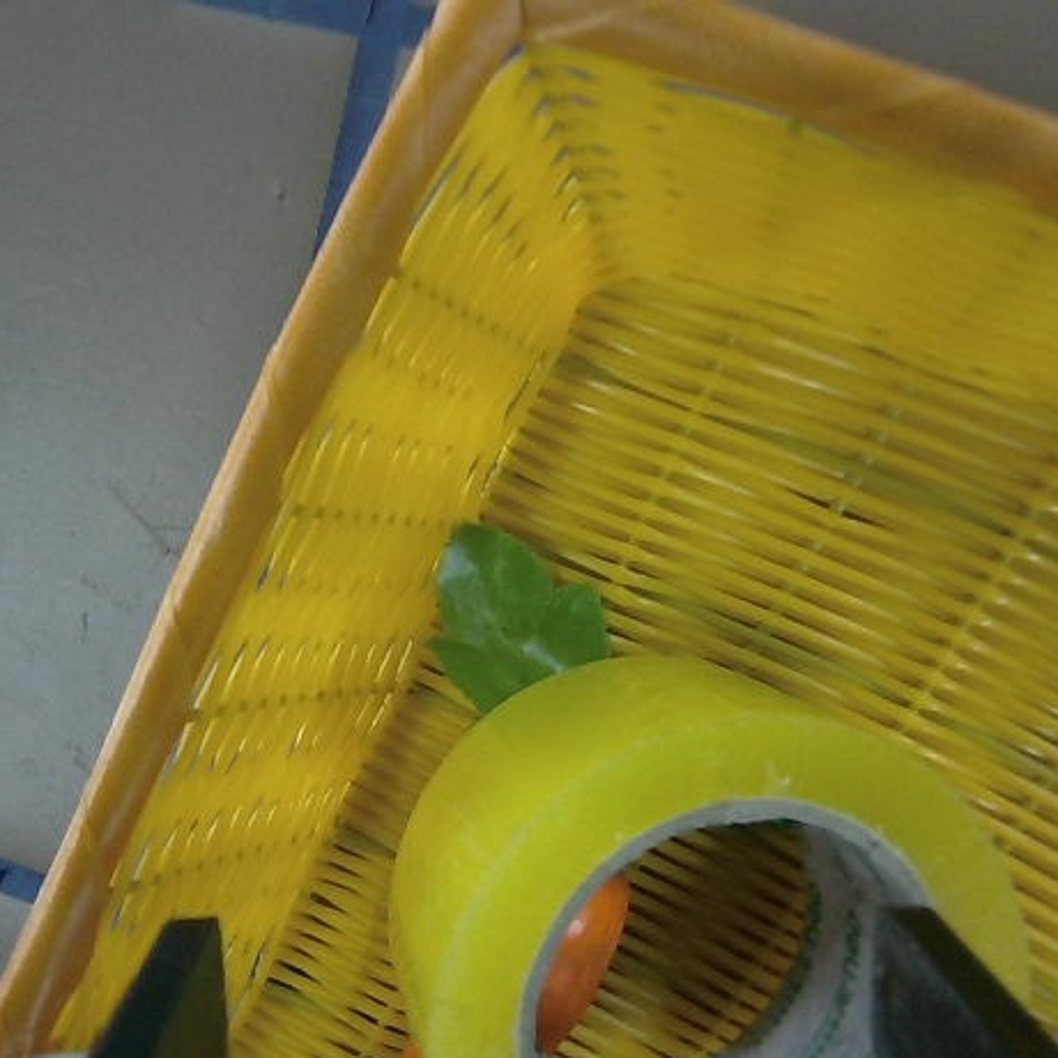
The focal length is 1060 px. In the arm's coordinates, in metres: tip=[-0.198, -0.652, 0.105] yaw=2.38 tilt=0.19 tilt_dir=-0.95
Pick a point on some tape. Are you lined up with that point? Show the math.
Tape: pixel (619, 757)
Where the gripper would land: (551, 916)
Offset right in the image ≈ 0.012 m
Offset up in the image ≈ 0.025 m
Image right, in the arm's axes = (cos(yaw), sin(yaw)) = (cos(2.38), sin(2.38)) = (-0.724, 0.690)
Image up, in the arm's axes = (-sin(yaw), cos(yaw)) = (-0.690, -0.724)
Move = offset right × image right + offset up × image up = 0.012 × (-0.724, 0.690) + 0.025 × (-0.690, -0.724) = (-0.026, -0.010) m
Target = tip + move = (-0.198, -0.652) + (-0.026, -0.010) = (-0.224, -0.662) m
Distance to move = √((-0.026)² + (-0.010)²) = 0.028 m
Lined up (within 0.02 m)? 0.028 ≥ 0.02, so no
